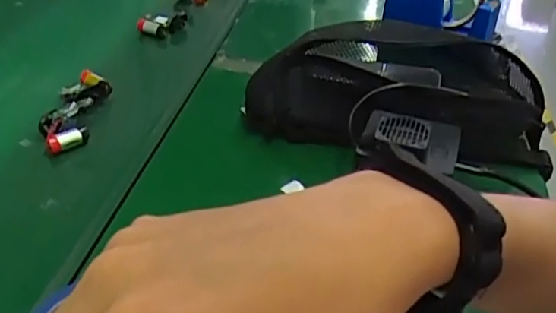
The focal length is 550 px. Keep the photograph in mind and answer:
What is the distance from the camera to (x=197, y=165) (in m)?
0.577

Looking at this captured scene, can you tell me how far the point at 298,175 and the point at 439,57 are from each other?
0.612 feet

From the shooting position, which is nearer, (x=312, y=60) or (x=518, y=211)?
(x=518, y=211)

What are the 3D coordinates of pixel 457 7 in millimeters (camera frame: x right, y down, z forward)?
(278, -229, 845)

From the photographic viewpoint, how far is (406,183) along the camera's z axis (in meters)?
0.194

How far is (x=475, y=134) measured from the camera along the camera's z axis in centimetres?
51.5

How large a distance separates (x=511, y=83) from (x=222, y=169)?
1.036ft

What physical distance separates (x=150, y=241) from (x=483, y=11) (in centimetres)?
58.3

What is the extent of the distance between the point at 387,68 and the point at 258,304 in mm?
446

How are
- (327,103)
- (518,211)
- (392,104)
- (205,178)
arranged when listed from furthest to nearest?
(205,178) > (327,103) > (392,104) > (518,211)

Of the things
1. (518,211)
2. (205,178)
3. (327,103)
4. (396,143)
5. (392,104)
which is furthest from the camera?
(205,178)

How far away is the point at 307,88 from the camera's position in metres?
0.519

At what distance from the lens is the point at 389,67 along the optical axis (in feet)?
1.804

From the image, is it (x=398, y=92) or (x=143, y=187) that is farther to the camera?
(x=143, y=187)

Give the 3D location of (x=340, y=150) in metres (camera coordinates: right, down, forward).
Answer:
(0.060, -0.005, 0.525)

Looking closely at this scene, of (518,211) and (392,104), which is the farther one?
(392,104)

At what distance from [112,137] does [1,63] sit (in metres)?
0.255

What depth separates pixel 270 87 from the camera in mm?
511

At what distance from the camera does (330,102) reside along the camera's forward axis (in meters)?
0.529

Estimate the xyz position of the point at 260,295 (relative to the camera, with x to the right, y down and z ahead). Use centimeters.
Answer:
(-0.4, 3.6, 14.2)

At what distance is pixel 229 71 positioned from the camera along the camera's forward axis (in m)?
0.636

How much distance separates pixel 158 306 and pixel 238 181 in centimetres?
45.8

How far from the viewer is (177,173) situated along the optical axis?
1.941 feet
